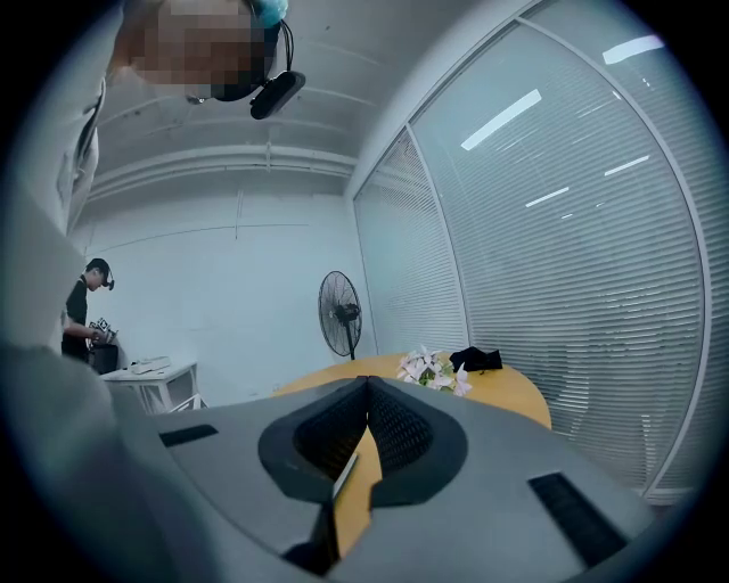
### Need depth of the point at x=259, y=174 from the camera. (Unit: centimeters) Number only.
174.8

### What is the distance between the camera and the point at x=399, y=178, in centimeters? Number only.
121.4

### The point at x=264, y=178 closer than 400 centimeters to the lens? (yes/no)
Yes.

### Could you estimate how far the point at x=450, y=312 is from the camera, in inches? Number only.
37.6

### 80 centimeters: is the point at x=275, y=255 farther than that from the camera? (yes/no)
Yes.

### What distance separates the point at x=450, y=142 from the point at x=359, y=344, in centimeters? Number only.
187.7

